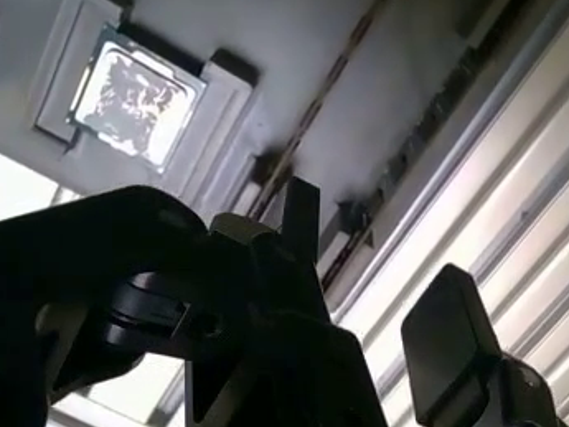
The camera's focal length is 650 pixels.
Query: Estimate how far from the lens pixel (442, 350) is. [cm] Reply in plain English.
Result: Looks like 13.0 cm.
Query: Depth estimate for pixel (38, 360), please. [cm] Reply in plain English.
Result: Approximately 7.5 cm.
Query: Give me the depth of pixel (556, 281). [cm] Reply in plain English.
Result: 26.3 cm.
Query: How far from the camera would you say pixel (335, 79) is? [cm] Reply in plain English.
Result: Depth: 23.3 cm.
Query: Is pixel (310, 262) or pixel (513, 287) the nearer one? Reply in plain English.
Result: Pixel (310, 262) is closest.
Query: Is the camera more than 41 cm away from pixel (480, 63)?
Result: no
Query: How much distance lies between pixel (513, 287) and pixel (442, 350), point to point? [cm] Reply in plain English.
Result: The distance is about 15.0 cm.
